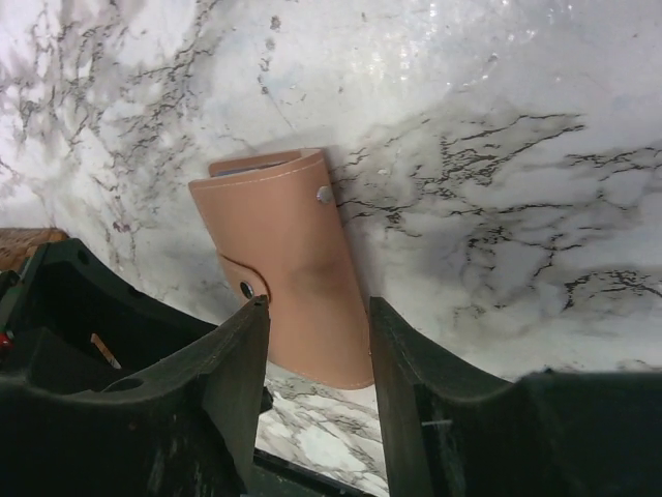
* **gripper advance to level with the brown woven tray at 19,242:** 0.160 m.
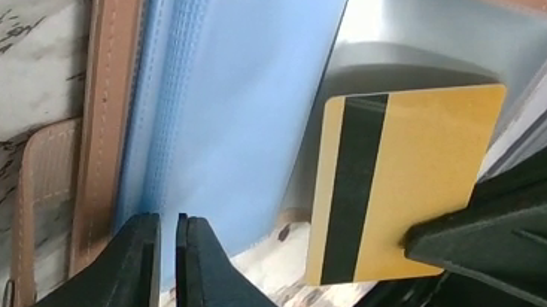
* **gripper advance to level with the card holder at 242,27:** 0.027 m.
